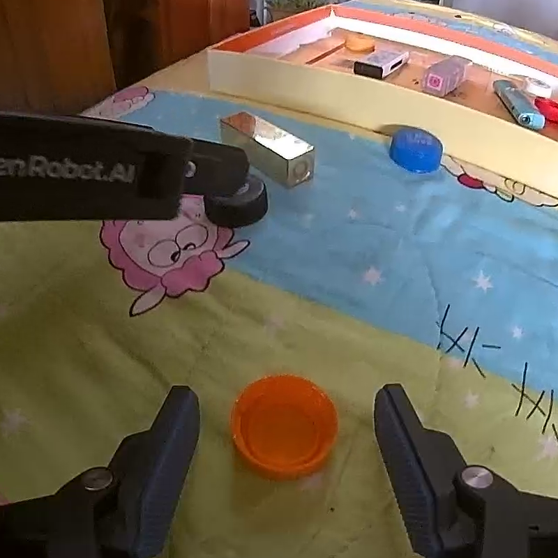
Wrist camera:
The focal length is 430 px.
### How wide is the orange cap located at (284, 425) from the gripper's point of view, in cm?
Approx. 3.1 centimeters.

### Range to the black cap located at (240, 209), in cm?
Approx. 18.6 centimeters.

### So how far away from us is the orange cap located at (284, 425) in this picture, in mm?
Approx. 121 millimeters.

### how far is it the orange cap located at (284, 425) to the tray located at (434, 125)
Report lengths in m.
Approx. 0.196 meters.

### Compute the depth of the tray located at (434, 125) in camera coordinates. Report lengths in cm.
Approx. 23.2 centimeters.

